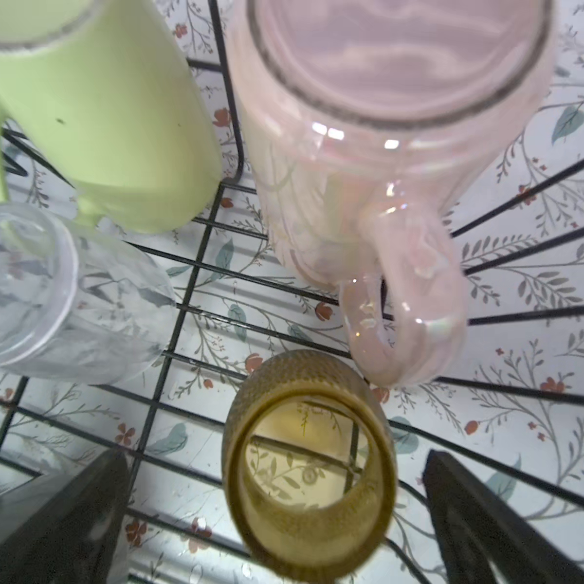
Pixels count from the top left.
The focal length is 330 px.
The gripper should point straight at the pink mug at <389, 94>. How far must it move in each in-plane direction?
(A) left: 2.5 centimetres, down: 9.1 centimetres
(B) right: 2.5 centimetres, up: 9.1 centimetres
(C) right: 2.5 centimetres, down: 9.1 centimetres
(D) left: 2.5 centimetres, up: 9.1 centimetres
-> B
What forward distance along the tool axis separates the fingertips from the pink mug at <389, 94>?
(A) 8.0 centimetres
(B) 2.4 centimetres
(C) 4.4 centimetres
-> B
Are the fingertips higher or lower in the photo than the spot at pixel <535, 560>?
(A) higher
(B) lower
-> A
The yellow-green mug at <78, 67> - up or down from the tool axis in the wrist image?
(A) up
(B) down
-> A
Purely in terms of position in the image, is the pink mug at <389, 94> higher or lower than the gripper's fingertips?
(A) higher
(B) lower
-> A
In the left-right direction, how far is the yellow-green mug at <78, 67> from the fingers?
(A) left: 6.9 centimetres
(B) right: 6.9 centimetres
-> A
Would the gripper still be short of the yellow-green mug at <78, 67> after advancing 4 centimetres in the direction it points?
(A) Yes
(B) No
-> A
